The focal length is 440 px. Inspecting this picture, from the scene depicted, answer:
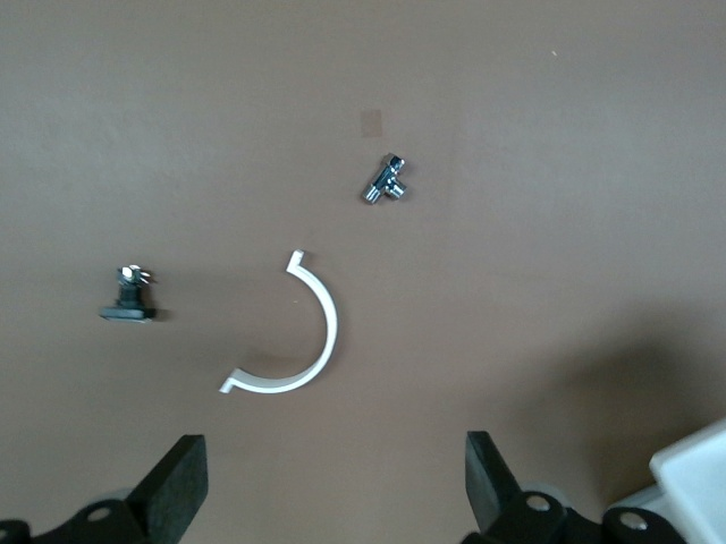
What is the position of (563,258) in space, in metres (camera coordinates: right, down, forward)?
(0.231, -0.021, 0.515)

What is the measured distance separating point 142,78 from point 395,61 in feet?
0.93

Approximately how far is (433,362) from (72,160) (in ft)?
1.60

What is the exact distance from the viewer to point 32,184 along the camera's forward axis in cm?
51.0

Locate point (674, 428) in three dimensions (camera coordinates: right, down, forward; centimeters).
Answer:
(38.5, 19.0, 54.5)

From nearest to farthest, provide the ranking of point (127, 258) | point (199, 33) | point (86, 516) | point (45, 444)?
point (86, 516), point (199, 33), point (127, 258), point (45, 444)

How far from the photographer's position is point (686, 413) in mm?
541

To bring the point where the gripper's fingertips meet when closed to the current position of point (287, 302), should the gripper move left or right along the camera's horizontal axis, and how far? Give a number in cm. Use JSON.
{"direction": "left", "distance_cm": 8.4}

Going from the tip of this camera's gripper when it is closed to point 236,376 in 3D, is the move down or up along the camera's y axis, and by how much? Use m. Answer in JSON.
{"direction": "down", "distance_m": 0.058}

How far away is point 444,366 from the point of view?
0.54 m

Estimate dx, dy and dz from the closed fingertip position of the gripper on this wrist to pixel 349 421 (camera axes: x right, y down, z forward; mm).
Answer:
(-10, 118, 385)

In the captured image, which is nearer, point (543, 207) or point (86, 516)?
point (86, 516)

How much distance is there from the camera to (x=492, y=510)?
0.12m

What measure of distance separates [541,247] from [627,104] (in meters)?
0.18

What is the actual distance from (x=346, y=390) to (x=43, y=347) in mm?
379

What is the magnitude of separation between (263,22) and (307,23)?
0.05 meters

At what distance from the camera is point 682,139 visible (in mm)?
493

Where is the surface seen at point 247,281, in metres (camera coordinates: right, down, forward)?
(-0.142, 0.006, 0.525)

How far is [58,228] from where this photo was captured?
0.52 metres

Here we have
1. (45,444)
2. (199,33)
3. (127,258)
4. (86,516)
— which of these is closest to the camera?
(86,516)

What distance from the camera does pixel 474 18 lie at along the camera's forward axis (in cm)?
47.6

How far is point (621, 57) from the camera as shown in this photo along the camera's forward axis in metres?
0.48

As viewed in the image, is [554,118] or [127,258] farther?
[127,258]

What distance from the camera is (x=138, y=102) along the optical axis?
49.5 cm

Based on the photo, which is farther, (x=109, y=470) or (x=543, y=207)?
(x=109, y=470)

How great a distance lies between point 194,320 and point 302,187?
0.681ft

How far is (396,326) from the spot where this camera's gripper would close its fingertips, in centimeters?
36.9
